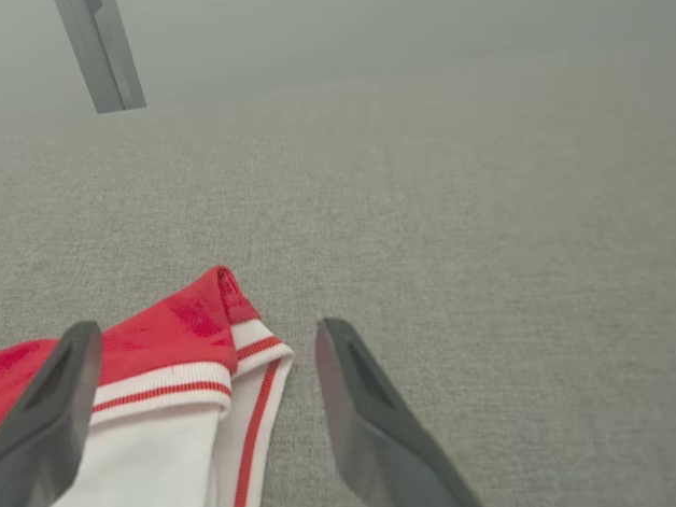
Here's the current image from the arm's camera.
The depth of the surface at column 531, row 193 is 25.8 cm.
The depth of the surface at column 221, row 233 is 23.9 cm.
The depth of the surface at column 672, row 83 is 34.1 cm.
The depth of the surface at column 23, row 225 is 25.1 cm.
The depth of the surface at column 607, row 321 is 20.2 cm.
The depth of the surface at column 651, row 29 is 63.9 cm.
